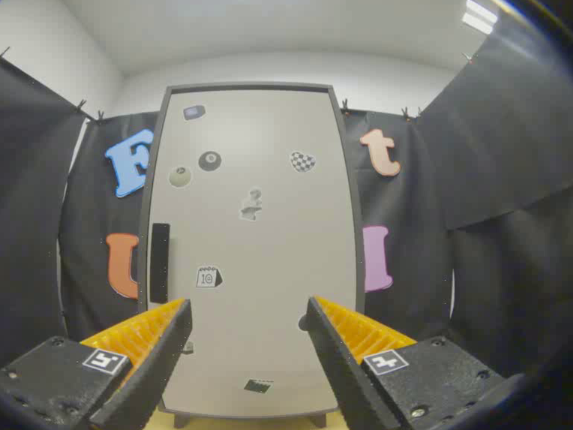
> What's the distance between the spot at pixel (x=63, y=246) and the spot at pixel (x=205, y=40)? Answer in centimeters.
Approx. 218.2 centimeters.
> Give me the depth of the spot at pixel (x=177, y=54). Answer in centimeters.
Approx. 162.6 centimeters.
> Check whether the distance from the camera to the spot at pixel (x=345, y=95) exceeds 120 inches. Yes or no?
No.
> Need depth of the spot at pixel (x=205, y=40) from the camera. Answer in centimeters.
Approx. 152.6 centimeters.
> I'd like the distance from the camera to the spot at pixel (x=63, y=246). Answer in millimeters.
Approx. 792 millimeters.
